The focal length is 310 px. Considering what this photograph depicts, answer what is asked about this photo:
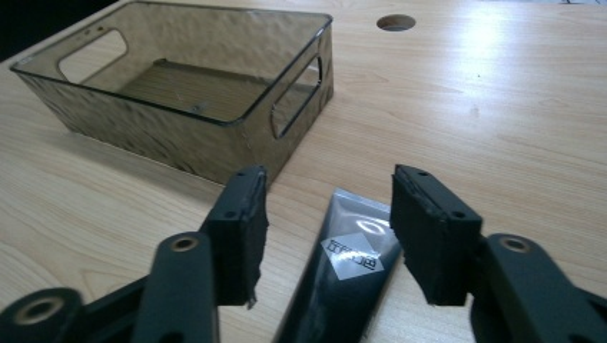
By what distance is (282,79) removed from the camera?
215 millimetres

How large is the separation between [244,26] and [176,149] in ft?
0.516

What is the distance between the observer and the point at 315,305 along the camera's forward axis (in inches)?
6.56

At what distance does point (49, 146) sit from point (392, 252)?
1.165 ft

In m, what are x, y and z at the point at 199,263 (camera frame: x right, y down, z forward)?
(-0.020, 0.018, 0.060)

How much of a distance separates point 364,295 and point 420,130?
0.159 m

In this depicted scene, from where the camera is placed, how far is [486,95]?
288mm

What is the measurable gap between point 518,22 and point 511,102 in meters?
0.161

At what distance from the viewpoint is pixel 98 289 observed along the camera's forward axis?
21.0 cm

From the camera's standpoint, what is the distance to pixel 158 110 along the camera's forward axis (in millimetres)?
212

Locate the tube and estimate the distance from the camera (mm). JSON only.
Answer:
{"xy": [344, 276], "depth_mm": 174}

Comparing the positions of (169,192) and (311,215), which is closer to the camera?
(311,215)

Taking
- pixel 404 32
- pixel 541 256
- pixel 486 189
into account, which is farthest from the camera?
pixel 404 32

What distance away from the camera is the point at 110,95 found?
0.229m

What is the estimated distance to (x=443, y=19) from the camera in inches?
15.46

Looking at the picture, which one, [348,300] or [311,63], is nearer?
[348,300]

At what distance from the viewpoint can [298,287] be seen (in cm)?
18.0

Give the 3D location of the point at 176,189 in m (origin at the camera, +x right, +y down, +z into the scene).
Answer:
(-0.106, 0.015, 0.260)
